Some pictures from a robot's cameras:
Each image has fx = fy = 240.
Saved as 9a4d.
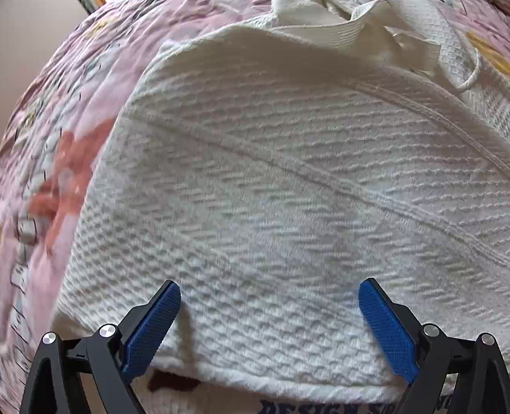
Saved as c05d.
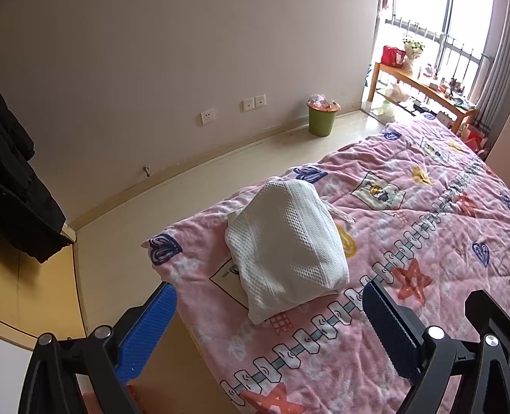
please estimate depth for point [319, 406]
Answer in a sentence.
Looking through the camera, point [319, 406] is about 40.1 centimetres away.
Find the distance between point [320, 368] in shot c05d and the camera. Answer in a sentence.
In camera coordinates, point [320, 368] in shot c05d has a depth of 46.8 centimetres.
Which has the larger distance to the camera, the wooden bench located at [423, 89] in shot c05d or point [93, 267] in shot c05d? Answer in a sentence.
In terms of distance to the camera, between the wooden bench located at [423, 89] in shot c05d and point [93, 267] in shot c05d the larger belongs to the wooden bench located at [423, 89] in shot c05d.
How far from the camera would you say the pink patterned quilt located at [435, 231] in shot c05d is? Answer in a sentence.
Relative to the camera, the pink patterned quilt located at [435, 231] in shot c05d sits at a depth of 66.9 centimetres.
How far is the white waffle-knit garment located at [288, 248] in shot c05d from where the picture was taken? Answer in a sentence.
The estimated depth of the white waffle-knit garment located at [288, 248] in shot c05d from the camera is 58.9 centimetres.
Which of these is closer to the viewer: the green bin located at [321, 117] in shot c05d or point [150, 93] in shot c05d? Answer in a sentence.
Between point [150, 93] in shot c05d and the green bin located at [321, 117] in shot c05d, the nearer to the camera turns out to be point [150, 93] in shot c05d.
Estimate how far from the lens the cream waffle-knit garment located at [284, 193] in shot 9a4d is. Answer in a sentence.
The z-distance from the camera to the cream waffle-knit garment located at [284, 193] in shot 9a4d is 12.8 centimetres.
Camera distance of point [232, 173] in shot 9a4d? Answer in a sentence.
The camera is separated from point [232, 173] in shot 9a4d by 13.8 centimetres.
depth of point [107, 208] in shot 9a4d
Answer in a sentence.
The camera is separated from point [107, 208] in shot 9a4d by 13.6 centimetres.
